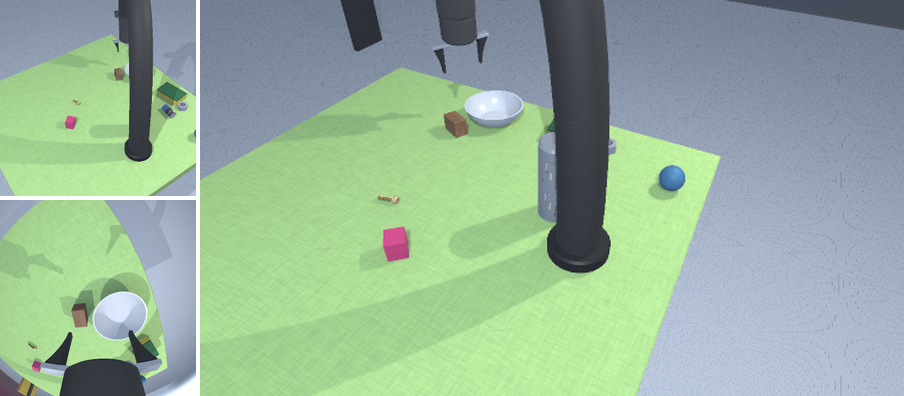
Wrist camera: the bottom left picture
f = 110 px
Prompt: camera to the block seen at (80, 315) distance pls
[inches] Reply in plain English.
Response: Roughly 7.9in.

Prompt: Which object has the greater depth, the bowl seen at (119, 315) or the ball seen at (143, 379)? Reply in plain English.
Response: The ball is further.

Prompt: Along the optical axis, what's the offset from pixel (81, 230) to the bolt seen at (33, 347) (inches)? Reply in plain English.
Response: Around 3.6in deeper.

Prompt: Range to pixel (25, 330) (inches)? Reply in plain English.
Response: I'd estimate 10.0in.

Prompt: Tell me how far into the scene pixel (81, 204) sits, measured from the camera. [inches] Reply in plain English.
Response: Its depth is about 6.1in.

Prompt: What's the camera's distance to pixel (169, 350) (inches)? Reply in plain English.
Response: It's about 63.7in away.

Prompt: How much distance separates the camera from pixel (42, 317) (inches)? Reply in plain English.
Response: I'd say 9.4in.

Prompt: How far is pixel (160, 246) from me, looking through this camera (inches)? Reply in plain English.
Response: Looks like 39.4in.

